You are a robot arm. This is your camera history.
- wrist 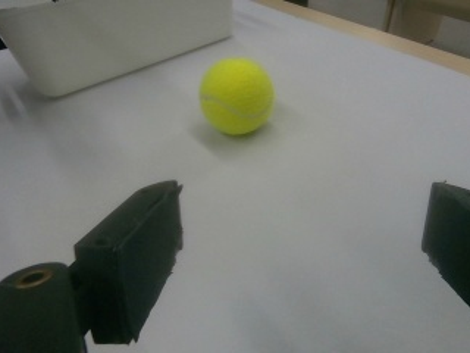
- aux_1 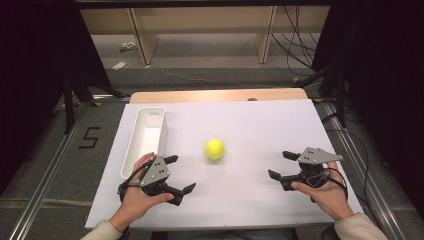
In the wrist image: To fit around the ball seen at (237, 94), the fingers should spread 65 millimetres.
